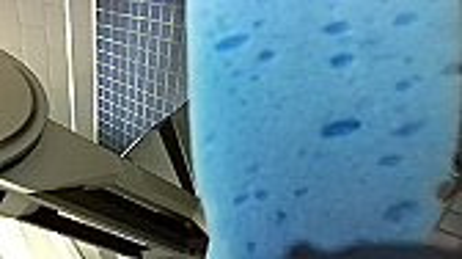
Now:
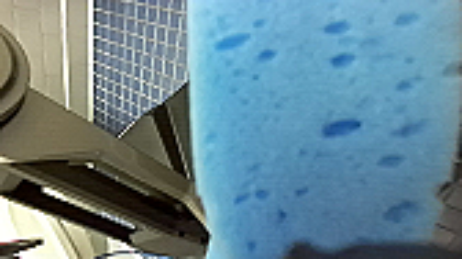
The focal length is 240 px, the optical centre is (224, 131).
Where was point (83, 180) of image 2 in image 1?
[97, 203]
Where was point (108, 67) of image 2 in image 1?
[113, 81]
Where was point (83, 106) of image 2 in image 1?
[88, 118]
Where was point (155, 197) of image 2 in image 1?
[166, 216]
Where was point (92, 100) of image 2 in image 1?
[96, 112]
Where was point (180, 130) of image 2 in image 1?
[184, 141]
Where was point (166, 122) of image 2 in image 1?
[171, 136]
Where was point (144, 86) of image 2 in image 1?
[147, 98]
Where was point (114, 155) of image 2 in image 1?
[125, 177]
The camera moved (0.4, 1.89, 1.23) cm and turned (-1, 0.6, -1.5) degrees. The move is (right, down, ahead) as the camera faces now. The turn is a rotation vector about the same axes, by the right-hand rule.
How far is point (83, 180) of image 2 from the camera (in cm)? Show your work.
Match in image 1: (97, 203)
Lens distortion: small
Corrected for the turn = (97, 203) rotated by (1, -0.6, 1.5) degrees = (93, 195)
Shift in y = 195 - 180 = 15 px
Pixels from centre = 195 - 131 = 64 px
Depth = (focal length · move down - pixels from centre · move ahead) / shift = (240 · 1.89 - 64 · 1.23) / 15 = (453.6 - 78.72) / 15 = 374.88 / 15 = 25.0 cm
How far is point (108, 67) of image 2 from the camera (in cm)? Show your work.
Match in image 1: (113, 81)
Lens distortion: small
Corrected for the turn = (113, 81) rotated by (1, -0.6, 1.5) degrees = (111, 73)
Shift in y = 73 - 67 = 6 px, too small to triangulate
Estimated depth ≈ 101.4 cm
